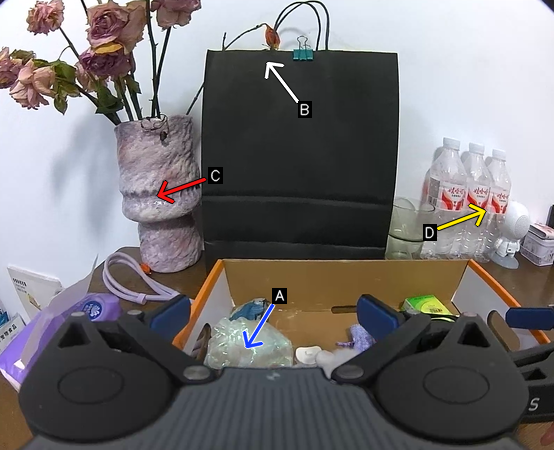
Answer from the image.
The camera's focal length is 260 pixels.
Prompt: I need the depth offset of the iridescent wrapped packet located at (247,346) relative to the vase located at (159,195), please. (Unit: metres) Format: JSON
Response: {"answer_m": -0.150}

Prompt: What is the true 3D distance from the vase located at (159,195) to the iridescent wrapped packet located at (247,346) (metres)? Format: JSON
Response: {"answer_m": 0.250}

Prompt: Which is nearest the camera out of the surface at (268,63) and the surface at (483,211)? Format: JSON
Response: {"answer": "surface at (268,63)"}

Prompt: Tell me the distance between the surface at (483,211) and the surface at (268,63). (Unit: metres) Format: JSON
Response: {"answer_m": 0.445}

